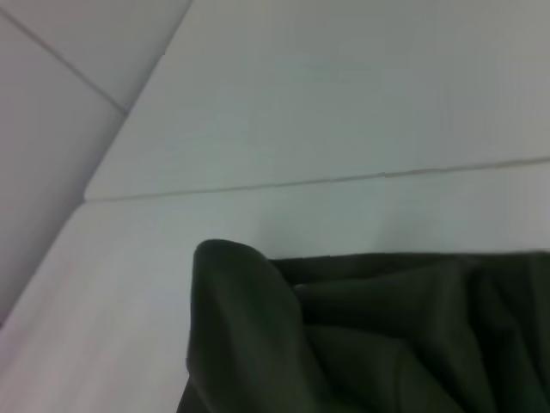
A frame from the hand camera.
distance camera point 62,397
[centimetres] 54.8 cm
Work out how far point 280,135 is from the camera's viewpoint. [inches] 22.3 in
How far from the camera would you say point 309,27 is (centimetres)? 65.6 cm
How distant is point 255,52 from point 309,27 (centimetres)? 9.1 cm
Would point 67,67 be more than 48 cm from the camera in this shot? yes
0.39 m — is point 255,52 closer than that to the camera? no
